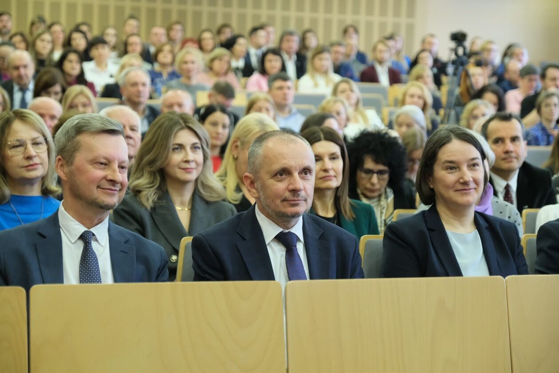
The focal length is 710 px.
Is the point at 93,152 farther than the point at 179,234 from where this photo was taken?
No

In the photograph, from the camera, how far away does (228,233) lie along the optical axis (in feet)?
7.73

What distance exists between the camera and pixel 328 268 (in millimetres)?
2340

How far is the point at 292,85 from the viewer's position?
6.41m

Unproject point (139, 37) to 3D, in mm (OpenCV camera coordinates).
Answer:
(-1741, -1854, 8859)

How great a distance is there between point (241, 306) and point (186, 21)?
10705mm

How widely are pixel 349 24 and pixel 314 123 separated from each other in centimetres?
823

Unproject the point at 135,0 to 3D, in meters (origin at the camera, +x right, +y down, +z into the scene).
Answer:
(-2.38, -3.08, 11.83)

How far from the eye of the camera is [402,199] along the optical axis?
3.88 metres

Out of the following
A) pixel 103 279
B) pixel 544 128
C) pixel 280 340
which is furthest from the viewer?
pixel 544 128

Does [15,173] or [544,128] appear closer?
[15,173]

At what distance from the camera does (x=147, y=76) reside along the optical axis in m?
5.61

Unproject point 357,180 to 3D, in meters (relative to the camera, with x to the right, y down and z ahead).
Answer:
(0.42, -0.03, 3.87)

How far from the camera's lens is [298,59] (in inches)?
361

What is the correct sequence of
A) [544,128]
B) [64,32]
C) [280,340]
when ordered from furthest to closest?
1. [64,32]
2. [544,128]
3. [280,340]

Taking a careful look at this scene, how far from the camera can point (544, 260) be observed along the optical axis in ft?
8.70

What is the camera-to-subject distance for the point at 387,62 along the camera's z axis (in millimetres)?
9180

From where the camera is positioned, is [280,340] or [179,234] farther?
[179,234]

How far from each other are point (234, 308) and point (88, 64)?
6.84 m

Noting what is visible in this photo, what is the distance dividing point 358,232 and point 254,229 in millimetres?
972

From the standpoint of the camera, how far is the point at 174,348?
1.72 meters

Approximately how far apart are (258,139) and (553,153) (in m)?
2.68

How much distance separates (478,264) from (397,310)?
0.85 metres
